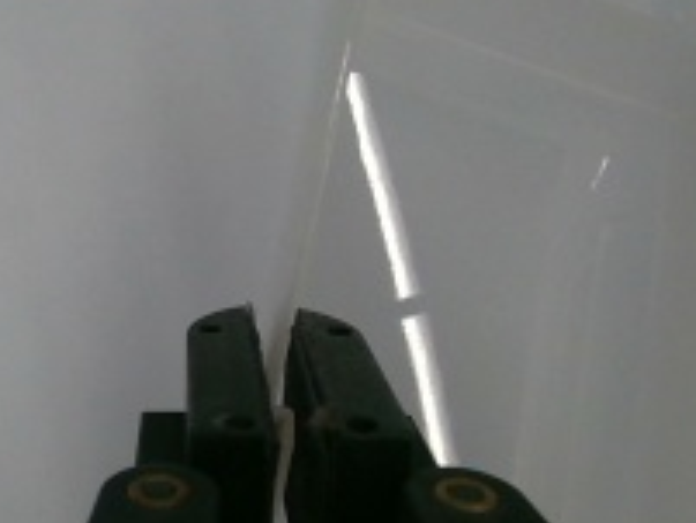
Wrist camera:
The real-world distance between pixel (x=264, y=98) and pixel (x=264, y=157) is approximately 13 millimetres.
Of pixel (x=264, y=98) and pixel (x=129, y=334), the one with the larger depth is pixel (x=264, y=98).
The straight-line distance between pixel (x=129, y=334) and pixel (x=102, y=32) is 62 millimetres.
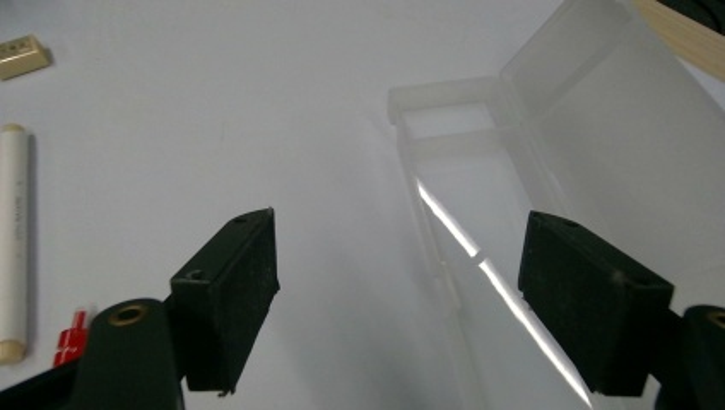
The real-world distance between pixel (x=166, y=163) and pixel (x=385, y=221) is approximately 139 millimetres.
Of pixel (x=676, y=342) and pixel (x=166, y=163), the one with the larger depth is pixel (x=166, y=163).
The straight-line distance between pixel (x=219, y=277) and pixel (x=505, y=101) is 238 millimetres.
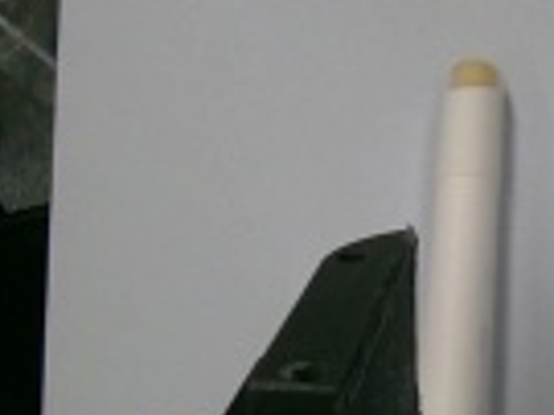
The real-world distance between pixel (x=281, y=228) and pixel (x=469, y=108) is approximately 47 millimetres.
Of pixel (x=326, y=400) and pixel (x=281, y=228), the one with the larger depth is pixel (x=281, y=228).
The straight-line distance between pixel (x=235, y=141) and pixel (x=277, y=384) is 139 millimetres.
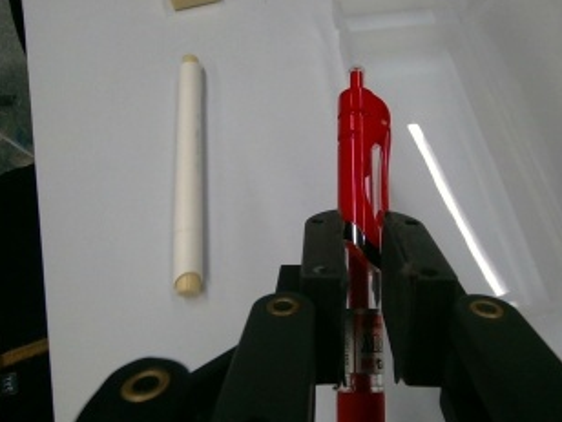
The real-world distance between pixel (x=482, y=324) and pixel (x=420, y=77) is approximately 205 millimetres.
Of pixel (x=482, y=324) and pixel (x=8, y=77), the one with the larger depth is pixel (x=8, y=77).
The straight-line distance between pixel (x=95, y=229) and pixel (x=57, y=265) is 24 millimetres.
